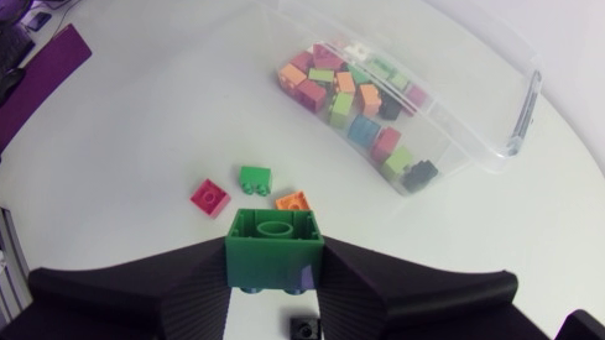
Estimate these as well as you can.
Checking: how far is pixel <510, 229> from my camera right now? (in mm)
309

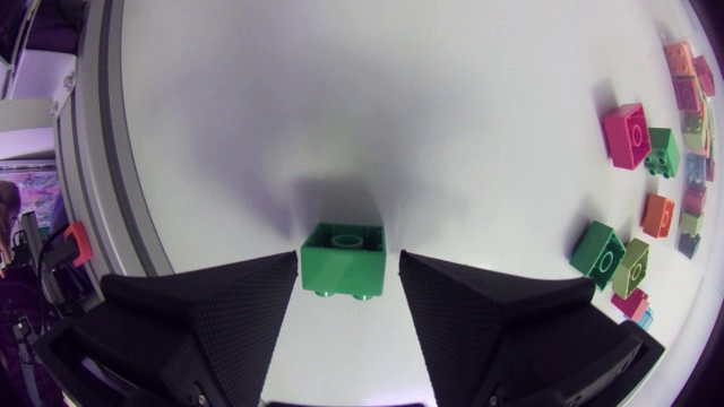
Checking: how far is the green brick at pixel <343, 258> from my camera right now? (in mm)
91

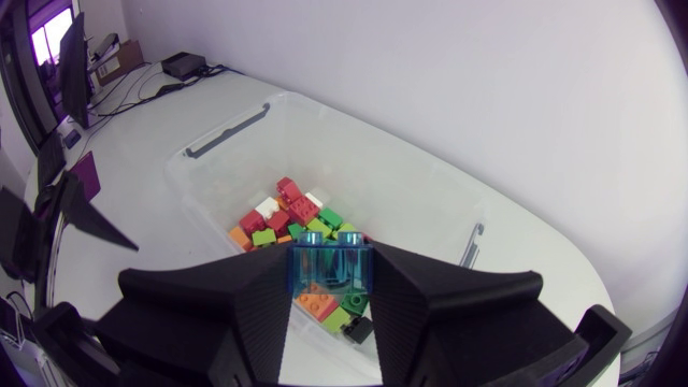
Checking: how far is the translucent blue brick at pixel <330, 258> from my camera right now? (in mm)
89

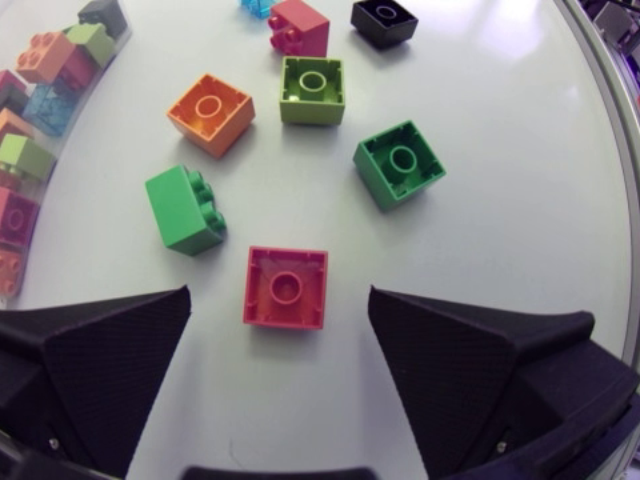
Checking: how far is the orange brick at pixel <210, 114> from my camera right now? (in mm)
137

